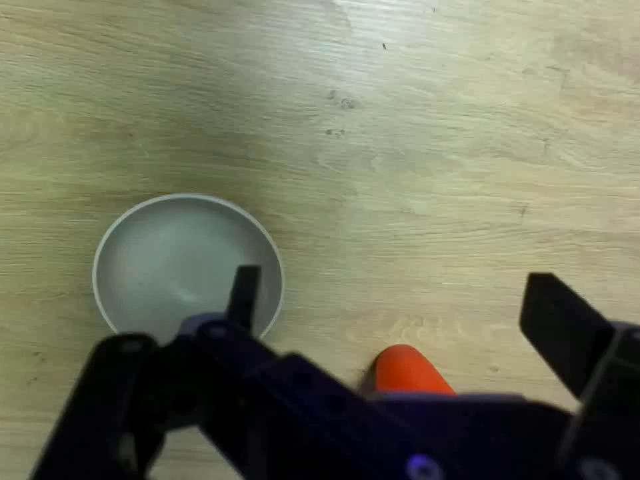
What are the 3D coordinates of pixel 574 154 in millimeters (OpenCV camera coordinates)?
(235, -79, 469)

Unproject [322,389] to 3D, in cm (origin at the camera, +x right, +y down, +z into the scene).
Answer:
(0.0, 2.7, 8.9)

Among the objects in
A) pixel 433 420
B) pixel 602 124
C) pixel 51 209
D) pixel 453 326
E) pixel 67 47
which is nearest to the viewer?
pixel 433 420

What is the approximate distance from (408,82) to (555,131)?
14.6cm

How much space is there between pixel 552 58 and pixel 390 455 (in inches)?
17.78

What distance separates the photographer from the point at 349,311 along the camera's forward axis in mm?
493

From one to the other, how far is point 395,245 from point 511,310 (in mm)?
148

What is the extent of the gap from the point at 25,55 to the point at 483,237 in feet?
1.417

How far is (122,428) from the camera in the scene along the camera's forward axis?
83 millimetres

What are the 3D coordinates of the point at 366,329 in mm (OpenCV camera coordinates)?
(47, 91, 502)

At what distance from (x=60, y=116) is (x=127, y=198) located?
3.36 inches

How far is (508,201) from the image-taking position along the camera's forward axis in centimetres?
47.7

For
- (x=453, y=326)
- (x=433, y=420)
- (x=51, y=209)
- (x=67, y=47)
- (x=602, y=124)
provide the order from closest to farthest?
(x=433, y=420)
(x=67, y=47)
(x=51, y=209)
(x=602, y=124)
(x=453, y=326)

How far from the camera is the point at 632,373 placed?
0.322 feet

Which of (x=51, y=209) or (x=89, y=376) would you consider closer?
(x=89, y=376)

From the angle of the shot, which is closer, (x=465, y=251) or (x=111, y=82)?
(x=111, y=82)

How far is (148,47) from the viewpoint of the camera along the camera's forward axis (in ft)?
1.272

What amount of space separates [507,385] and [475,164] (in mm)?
253

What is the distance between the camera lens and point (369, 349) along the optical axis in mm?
510

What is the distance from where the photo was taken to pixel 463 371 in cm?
53.5

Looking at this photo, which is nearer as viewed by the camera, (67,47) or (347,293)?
(67,47)

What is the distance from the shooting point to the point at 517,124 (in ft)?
1.482

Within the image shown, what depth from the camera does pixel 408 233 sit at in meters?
0.474
